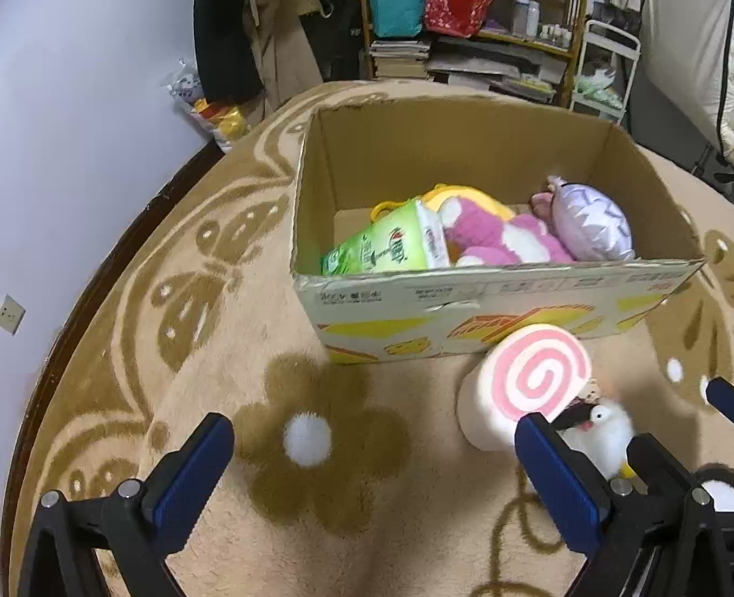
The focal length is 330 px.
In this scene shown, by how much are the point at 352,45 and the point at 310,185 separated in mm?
1103

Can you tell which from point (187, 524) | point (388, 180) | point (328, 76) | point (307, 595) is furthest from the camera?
point (328, 76)

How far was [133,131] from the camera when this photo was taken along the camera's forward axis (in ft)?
2.587

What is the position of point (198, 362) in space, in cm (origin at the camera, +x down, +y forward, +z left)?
(4.8, 23.1, 13.0)

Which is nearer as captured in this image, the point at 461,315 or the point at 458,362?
the point at 461,315

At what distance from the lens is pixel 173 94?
0.804m

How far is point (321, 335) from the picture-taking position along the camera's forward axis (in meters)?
0.177

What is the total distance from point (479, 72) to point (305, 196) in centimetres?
108.6

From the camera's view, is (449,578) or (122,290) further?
(122,290)

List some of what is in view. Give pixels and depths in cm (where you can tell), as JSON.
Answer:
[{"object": "white wall", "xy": [55, 156]}, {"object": "fluffy white chick plush", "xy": [602, 435], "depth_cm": 14.9}, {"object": "open cardboard box", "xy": [488, 297], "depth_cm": 14.5}, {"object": "pink-swirl roll cushion", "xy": [529, 381], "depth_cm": 15.8}, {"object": "green pack", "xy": [380, 248], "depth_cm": 16.9}, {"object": "pink plush", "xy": [493, 234], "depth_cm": 17.6}]

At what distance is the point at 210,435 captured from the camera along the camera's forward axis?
0.085 m

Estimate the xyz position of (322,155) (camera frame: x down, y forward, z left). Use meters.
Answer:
(-0.104, 0.225, 0.032)

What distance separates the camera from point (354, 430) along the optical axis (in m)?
0.200

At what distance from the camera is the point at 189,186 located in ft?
3.621

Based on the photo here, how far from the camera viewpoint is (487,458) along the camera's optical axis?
18.3 centimetres

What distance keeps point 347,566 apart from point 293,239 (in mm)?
184

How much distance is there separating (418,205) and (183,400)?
0.209 meters

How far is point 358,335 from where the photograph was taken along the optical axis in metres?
0.176
